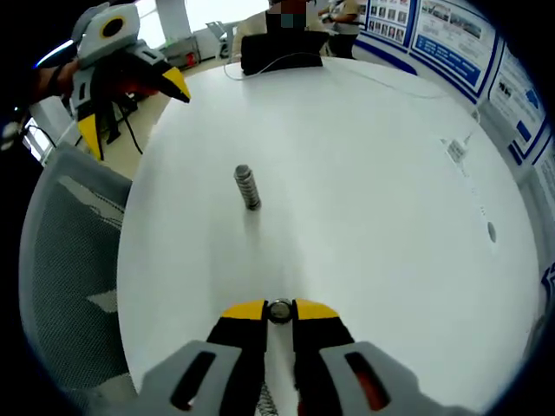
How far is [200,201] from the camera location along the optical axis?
0.195m

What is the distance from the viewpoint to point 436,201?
7.28 inches

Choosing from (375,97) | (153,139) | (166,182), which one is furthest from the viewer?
(375,97)

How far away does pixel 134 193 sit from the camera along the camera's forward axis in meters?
0.208

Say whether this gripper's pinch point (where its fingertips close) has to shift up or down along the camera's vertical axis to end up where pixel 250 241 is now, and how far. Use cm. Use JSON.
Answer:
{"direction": "up", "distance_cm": 3.6}

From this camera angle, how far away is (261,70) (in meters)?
0.361

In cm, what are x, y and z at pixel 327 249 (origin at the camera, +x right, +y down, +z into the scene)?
(4.4, 3.3, 16.7)

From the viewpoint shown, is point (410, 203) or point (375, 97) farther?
point (375, 97)

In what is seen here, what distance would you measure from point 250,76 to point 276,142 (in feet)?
0.950

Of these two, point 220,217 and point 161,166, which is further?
point 161,166

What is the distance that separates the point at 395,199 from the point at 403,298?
115 mm

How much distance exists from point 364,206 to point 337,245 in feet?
0.185

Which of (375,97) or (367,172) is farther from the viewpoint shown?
(375,97)

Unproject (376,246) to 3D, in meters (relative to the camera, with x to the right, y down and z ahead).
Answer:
(0.097, 0.032, 0.165)

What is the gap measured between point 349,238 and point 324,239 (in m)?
0.026

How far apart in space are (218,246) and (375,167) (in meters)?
0.211

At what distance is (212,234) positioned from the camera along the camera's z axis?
17.7cm

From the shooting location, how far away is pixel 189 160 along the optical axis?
0.227 m

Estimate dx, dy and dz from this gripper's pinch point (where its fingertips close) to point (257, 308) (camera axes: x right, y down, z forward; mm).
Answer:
(-17, -11, -37)

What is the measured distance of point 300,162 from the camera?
0.705 feet

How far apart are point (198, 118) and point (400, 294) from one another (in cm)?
39.9

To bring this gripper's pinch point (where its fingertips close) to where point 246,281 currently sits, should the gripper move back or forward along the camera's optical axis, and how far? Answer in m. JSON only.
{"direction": "forward", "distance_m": 0.030}

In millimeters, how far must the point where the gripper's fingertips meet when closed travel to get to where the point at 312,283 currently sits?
37

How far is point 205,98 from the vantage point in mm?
317

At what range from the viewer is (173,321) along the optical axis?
0.136 metres

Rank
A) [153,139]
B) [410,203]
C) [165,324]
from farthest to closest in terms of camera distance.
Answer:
[153,139] → [410,203] → [165,324]

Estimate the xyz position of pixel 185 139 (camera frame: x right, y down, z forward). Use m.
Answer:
(-0.157, -0.124, 0.251)
